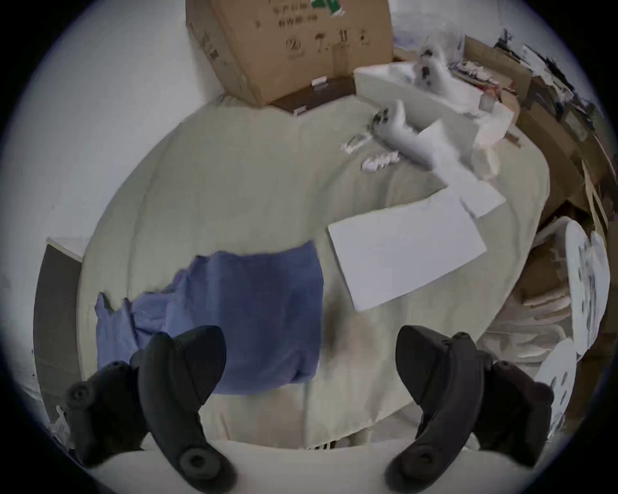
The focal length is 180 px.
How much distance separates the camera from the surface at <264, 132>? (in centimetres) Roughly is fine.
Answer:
31 centimetres.
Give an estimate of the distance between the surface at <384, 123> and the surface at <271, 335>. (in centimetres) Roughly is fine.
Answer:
31 centimetres.
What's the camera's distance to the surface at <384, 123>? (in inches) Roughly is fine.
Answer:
8 inches.
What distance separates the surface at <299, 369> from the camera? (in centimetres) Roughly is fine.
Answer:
14 centimetres.
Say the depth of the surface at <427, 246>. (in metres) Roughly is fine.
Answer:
0.16 metres.
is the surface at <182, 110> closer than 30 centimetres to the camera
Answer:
No.
